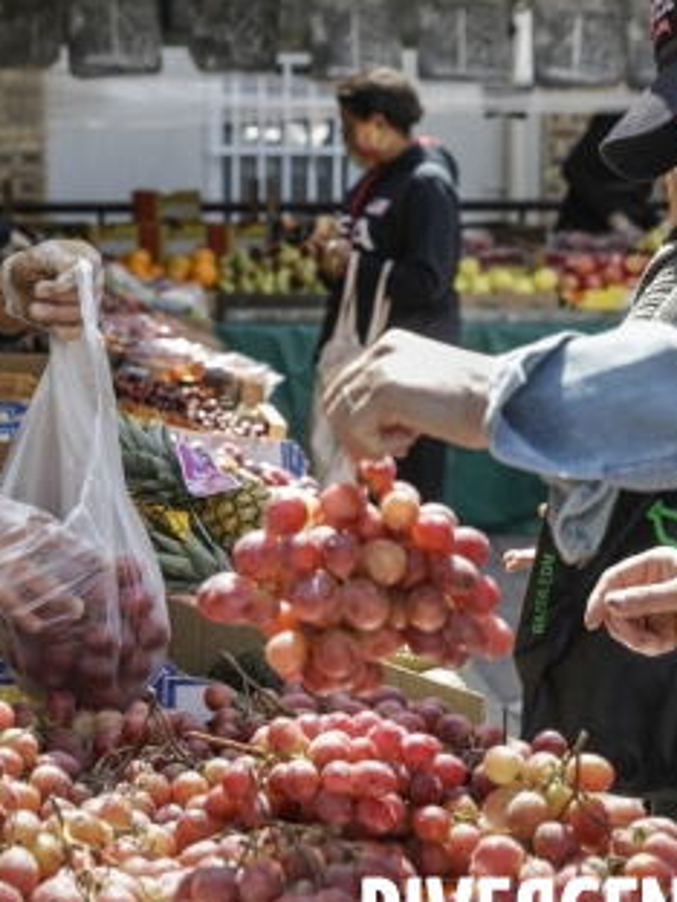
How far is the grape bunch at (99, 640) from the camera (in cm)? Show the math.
Edges: (2, 632), (169, 632)
Real span ~ 23.8 cm
Span in pixels = 169 - 2 = 167 px
Focal length ~ 1840 px
Depth = focal length * real span / span in pixels = 1840 * 23.8 / 167 = 262.2 cm
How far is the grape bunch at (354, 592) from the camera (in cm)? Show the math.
Edges: (196, 594), (499, 592)
Real span ~ 31.1 cm
Span in pixels = sqrt((499 - 196)**2 + (594 - 592)**2) = 303 px
Depth = focal length * real span / span in pixels = 1840 * 31.1 / 303 = 188.9 cm
